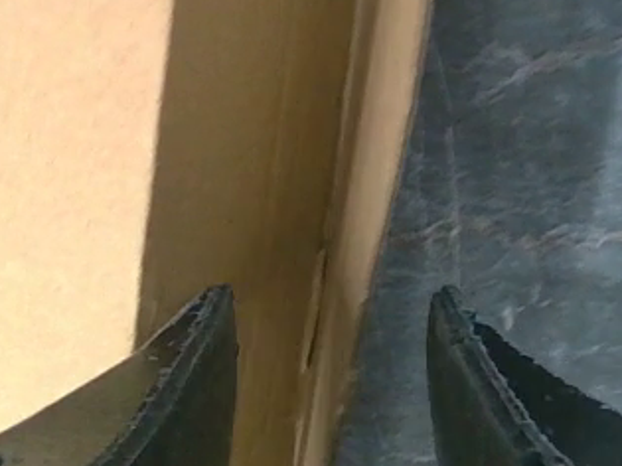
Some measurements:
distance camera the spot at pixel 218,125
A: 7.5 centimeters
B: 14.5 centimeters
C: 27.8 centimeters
B

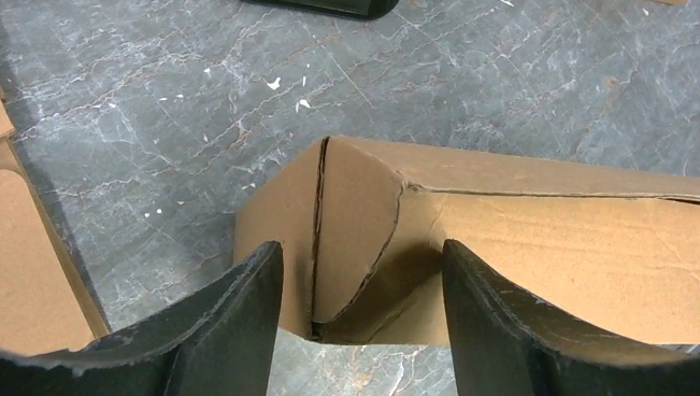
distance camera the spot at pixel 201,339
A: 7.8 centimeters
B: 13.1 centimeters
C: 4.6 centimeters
A

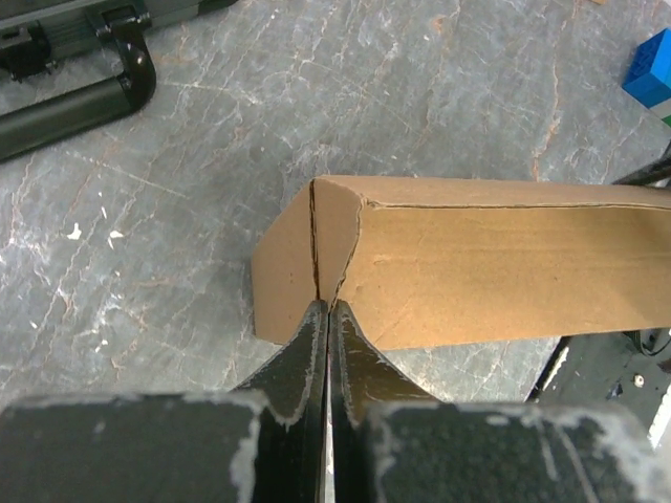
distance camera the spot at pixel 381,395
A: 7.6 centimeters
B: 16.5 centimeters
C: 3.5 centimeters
A

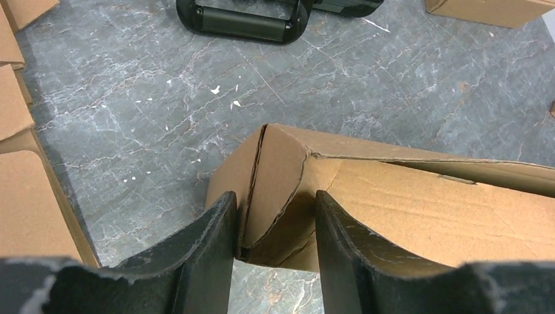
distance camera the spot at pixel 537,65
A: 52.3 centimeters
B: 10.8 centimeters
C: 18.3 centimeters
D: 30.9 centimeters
A

